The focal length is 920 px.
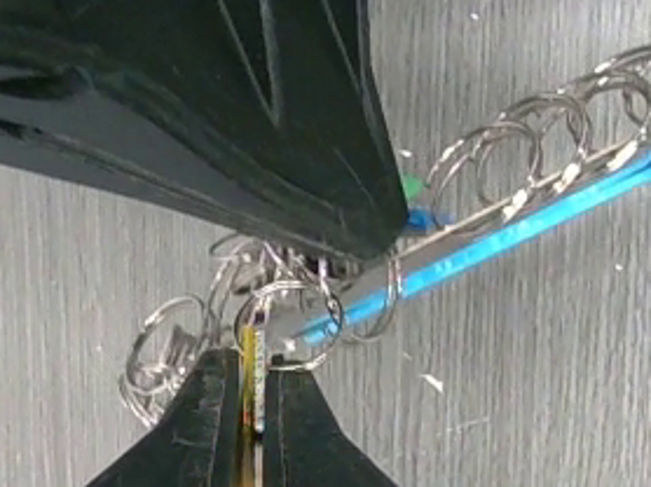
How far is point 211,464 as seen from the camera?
9.4 cm

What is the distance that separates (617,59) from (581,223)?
0.053 meters

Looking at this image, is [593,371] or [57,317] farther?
[57,317]

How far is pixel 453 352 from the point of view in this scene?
0.317 m

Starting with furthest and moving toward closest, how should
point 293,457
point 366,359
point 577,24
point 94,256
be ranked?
point 94,256 > point 366,359 > point 577,24 > point 293,457

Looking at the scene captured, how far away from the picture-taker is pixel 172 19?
0.344 feet

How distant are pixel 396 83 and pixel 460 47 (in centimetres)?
2.4

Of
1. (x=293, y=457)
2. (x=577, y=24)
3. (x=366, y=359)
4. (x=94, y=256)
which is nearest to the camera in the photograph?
(x=293, y=457)

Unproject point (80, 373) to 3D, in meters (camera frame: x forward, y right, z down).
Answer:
(0.368, -0.100, 0.053)

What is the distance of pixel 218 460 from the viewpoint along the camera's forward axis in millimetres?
96

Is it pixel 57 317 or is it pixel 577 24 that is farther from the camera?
pixel 57 317

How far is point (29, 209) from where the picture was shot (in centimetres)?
36.9

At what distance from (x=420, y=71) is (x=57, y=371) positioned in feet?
0.621

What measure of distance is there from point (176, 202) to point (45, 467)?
0.290 meters

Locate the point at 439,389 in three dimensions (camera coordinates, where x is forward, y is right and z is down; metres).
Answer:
(0.319, 0.039, 0.051)

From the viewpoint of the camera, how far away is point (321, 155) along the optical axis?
0.424ft

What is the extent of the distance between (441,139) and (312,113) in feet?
0.618

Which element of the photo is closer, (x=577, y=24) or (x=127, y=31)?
(x=127, y=31)

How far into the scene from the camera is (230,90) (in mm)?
114

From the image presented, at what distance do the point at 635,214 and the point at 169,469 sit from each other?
0.763ft

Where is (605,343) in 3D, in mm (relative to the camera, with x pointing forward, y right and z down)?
(300, 89, 32)

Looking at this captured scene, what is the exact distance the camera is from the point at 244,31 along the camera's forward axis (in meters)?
0.115

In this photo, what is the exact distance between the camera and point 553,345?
1.002 ft
